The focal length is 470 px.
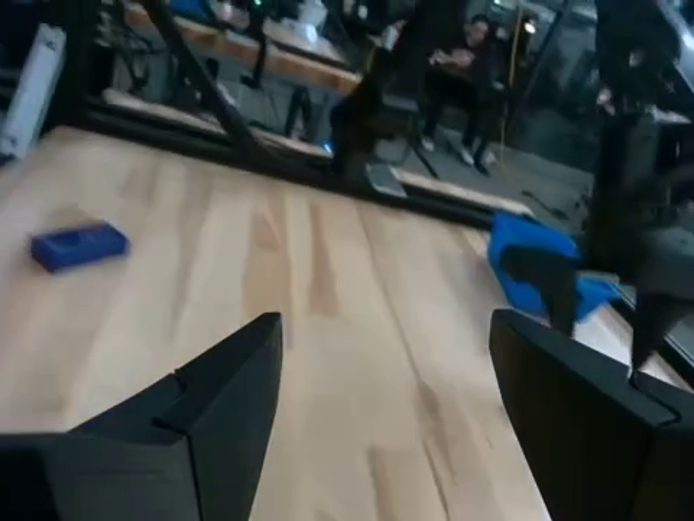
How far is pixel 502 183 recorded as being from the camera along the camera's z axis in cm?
431.1

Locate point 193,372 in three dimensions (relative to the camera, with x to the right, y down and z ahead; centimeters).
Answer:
(-2.5, 1.8, 7.5)

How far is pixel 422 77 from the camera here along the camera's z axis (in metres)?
0.57

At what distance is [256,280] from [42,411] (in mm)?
199

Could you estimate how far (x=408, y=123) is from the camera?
608 mm

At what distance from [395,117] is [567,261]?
0.995ft

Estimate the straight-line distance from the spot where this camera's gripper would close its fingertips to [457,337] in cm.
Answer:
35.7

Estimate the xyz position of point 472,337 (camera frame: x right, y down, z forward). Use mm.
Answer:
(122, 75, 457)

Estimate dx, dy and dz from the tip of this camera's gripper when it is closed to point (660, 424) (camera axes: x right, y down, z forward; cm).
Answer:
(2.7, 0.3, -5.1)

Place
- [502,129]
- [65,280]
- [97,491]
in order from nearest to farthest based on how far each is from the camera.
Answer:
[97,491]
[65,280]
[502,129]

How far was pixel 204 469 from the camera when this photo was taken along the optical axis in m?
0.06

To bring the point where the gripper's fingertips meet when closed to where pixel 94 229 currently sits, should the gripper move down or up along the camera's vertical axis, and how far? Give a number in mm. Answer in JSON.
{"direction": "up", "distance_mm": 43}

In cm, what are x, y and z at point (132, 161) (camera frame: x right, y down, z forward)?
(-24.8, -11.5, 54.4)

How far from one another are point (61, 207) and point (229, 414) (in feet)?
1.41

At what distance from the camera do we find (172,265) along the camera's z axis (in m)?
0.40

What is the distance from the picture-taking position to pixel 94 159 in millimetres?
518

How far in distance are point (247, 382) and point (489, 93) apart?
491.1 cm

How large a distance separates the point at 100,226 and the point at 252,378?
361mm

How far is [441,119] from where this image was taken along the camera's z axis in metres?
4.57

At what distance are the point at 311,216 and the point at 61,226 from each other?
0.874 feet

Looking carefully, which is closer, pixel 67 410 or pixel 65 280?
pixel 67 410

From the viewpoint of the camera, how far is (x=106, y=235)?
0.38 m

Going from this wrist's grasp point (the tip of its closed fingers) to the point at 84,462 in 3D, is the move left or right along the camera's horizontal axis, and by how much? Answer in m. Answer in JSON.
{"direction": "left", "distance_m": 0.034}

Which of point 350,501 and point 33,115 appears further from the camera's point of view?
point 33,115

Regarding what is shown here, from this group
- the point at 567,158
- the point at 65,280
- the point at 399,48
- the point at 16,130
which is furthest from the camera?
the point at 567,158

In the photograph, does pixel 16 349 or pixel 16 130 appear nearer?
pixel 16 349

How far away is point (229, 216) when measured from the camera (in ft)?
1.67
